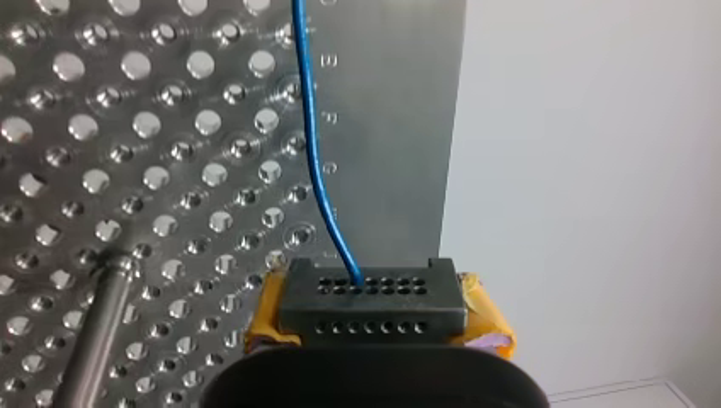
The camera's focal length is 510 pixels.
> Distance from camera: which is greater, the spot at (x=403, y=201) or the black holed block at (x=371, y=301)?
A. the spot at (x=403, y=201) B. the black holed block at (x=371, y=301)
A.
> At what distance from the camera does the spot at (x=152, y=160) appear?
A. 18.2 centimetres B. 29.4 centimetres
A.
> At what distance from the camera does the spot at (x=252, y=17) appear?
A. 7.9 centimetres B. 16.7 centimetres
B.
